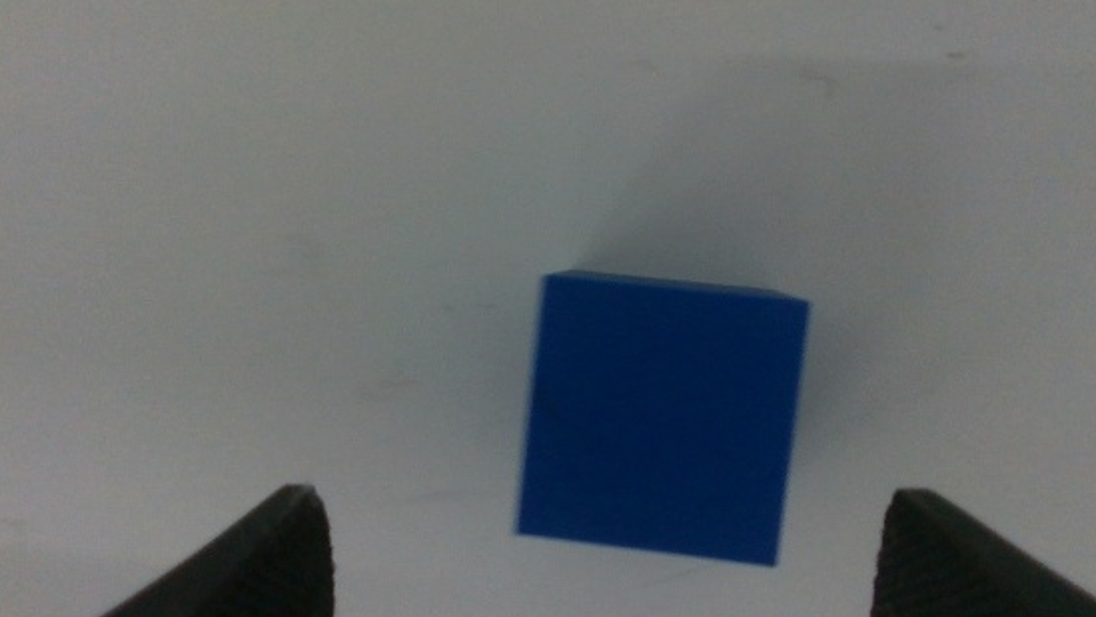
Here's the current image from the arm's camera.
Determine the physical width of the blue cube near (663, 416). Side to side, the width of the blue cube near (663, 416) is about 0.047 m.
